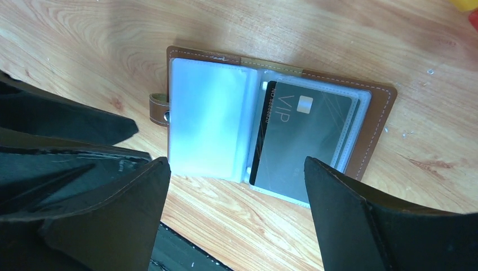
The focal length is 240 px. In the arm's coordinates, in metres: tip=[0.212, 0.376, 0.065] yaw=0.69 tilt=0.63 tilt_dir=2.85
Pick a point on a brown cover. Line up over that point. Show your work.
Brown cover: at (382, 90)
Where the gripper would land: (248, 141)
Error right in the image: about 0.083 m
Error up in the image: about 0.042 m
Image right, in the arm's axes = (cos(yaw), sin(yaw)) = (cos(0.69), sin(0.69)) = (0.771, 0.637)
Image up, in the arm's axes = (-sin(yaw), cos(yaw)) = (-0.637, 0.771)
Move = error right * image right + error up * image up = 0.083 * (0.771, 0.637) + 0.042 * (-0.637, 0.771) = (0.037, 0.085) m
Target = tip + move = (0.212, 0.376) + (0.037, 0.085) = (0.249, 0.461) m
Distance to move = sqrt(0.037^2 + 0.085^2) = 0.093 m
Lined up before the move (within 0.02 m)? 0.093 >= 0.02, so no
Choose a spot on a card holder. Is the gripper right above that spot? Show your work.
Card holder: at (254, 114)
Where the gripper would land: (248, 141)
Error right in the image: about 0.004 m
Error up in the image: about 0.022 m
Image right, in the arm's axes = (cos(yaw), sin(yaw)) = (cos(0.69), sin(0.69)) = (0.771, 0.637)
Image up, in the arm's axes = (-sin(yaw), cos(yaw)) = (-0.637, 0.771)
Move = error right * image right + error up * image up = 0.004 * (0.771, 0.637) + 0.022 * (-0.637, 0.771) = (-0.011, 0.020) m
Target = tip + move = (0.212, 0.376) + (-0.011, 0.020) = (0.201, 0.396) m
Distance to move = sqrt((-0.011)^2 + 0.020^2) = 0.023 m
Lined up (within 0.02 m)? 0.023 >= 0.02, so no
